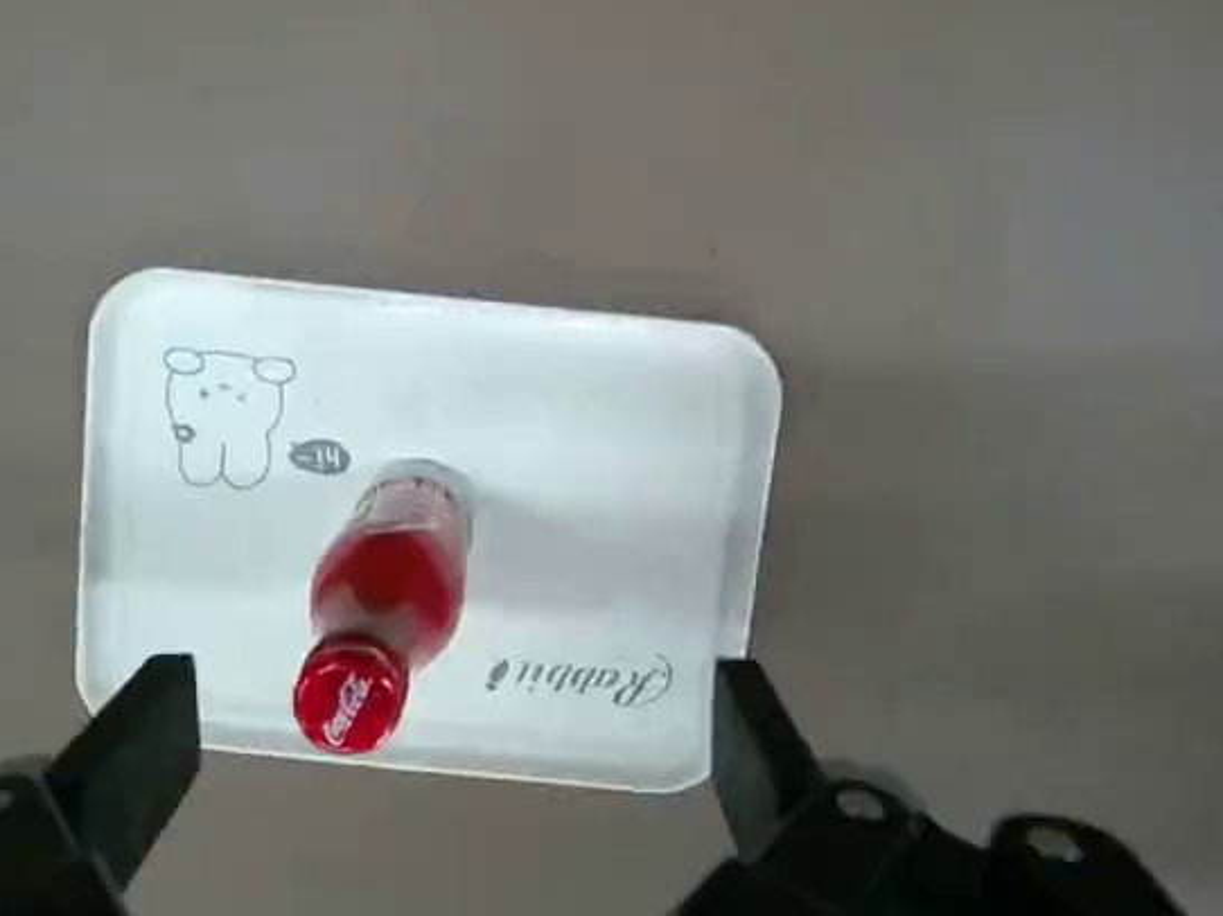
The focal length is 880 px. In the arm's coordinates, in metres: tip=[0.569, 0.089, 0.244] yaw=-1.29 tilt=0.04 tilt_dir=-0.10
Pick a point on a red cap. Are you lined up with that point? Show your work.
Red cap: pixel (350, 702)
Spot straight below the gripper: (489, 453)
Gap right in the image: about -0.031 m
Gap up in the image: about -0.035 m
Image right, in the arm's axes = (cos(yaw), sin(yaw)) = (cos(-1.29), sin(-1.29)) = (0.277, -0.961)
Image up, in the arm's axes = (-sin(yaw), cos(yaw)) = (0.961, 0.277)
Move = gap right * image right + gap up * image up = -0.031 * (0.277, -0.961) + (-0.035) * (0.961, 0.277) = (-0.042, 0.020) m
New position = tip + move = (0.569, 0.089) + (-0.042, 0.020) = (0.527, 0.109) m
Distance to move = sqrt((-0.042)^2 + 0.020^2) = 0.047 m
Lined up (within 0.02 m)? 0.047 >= 0.02, so no
